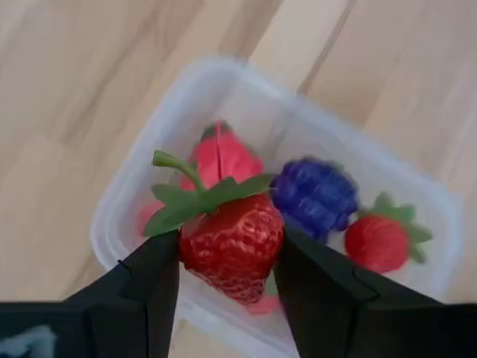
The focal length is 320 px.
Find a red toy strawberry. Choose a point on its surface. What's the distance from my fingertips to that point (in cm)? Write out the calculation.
Where the fingertips would meet: at (225, 235), depth ≈ 10.9 cm
Red toy strawberry: at (384, 237), depth ≈ 16.4 cm
Forward = object depth - fingertip depth = 16.4 - 10.9 = 5.5 cm
Right of the fingertips ≈ 8.7 cm
Down from the fingertips ≈ 1.0 cm
Distance = √(forward² + right² + down²) = √(5.5² + 8.7² + 1.0²) = 10.3 cm
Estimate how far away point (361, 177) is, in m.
0.185
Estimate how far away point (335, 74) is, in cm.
23.0
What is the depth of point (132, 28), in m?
0.215
